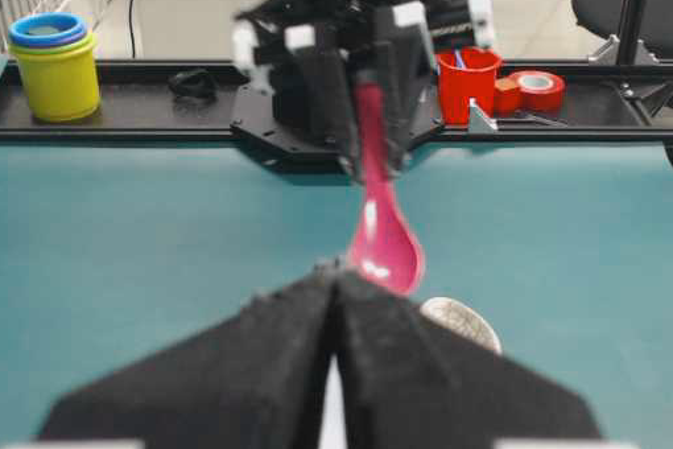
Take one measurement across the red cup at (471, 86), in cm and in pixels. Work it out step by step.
Real size ≈ 5.6 cm
Endpoints: (438, 88), (493, 86)
Apparent size = sqrt((493 - 438)^2 + (88 - 86)^2) = 55 px
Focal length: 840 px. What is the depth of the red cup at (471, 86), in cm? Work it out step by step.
Depth = focal length * real size / apparent size = 840 * 5.6 / 55 = 85.5 cm
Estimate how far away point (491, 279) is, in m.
0.65
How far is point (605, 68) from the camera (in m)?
0.97
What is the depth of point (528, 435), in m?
0.06
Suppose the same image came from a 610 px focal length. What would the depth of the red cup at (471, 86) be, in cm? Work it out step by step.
Depth = focal length * real size / apparent size = 610 * 5.6 / 55 = 62.1 cm
